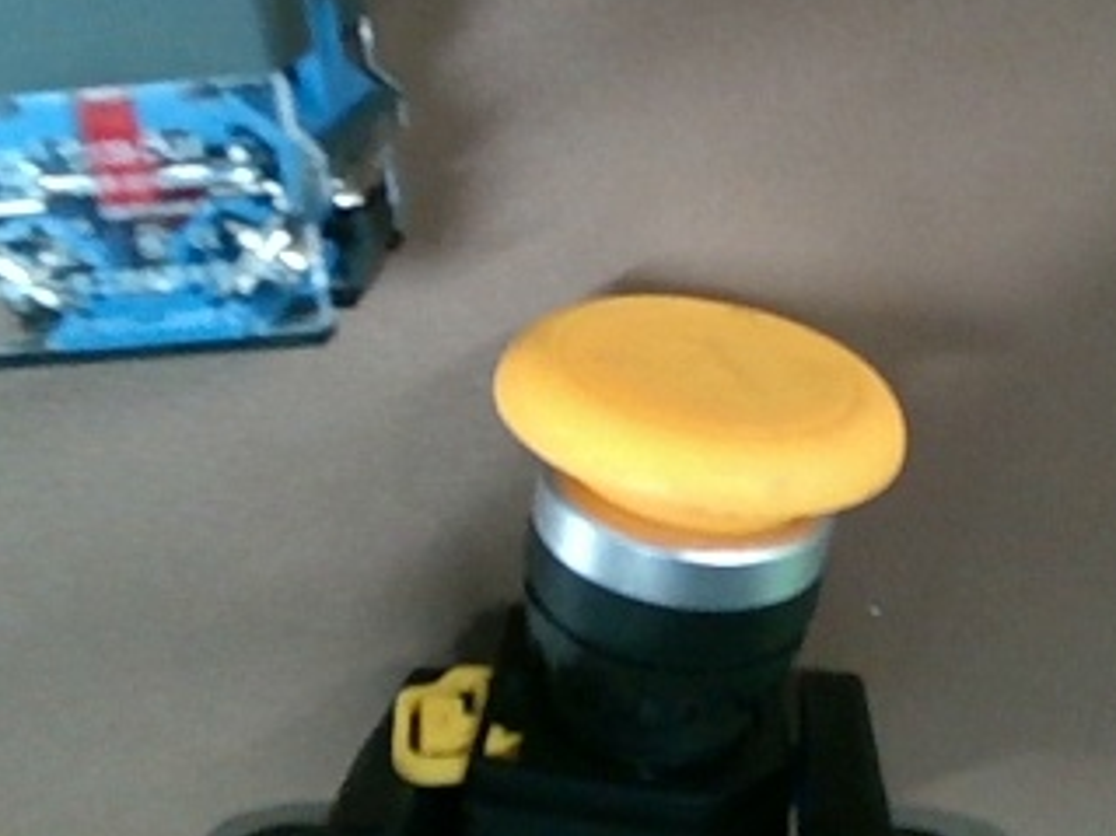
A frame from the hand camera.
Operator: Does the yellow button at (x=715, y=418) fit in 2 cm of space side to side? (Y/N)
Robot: N
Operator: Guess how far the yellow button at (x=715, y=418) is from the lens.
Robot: Along the camera's viewing axis, the yellow button at (x=715, y=418) is 12.6 cm out.
